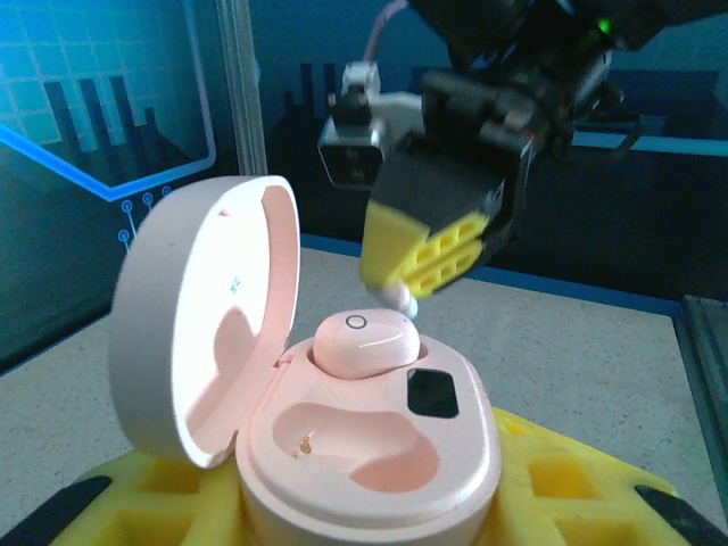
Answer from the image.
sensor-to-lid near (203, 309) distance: 7 cm.
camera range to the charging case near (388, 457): 6 cm.
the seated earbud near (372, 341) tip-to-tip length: 2 cm.
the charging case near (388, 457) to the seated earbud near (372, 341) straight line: 2 cm.
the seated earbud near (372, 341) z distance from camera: 8 cm.
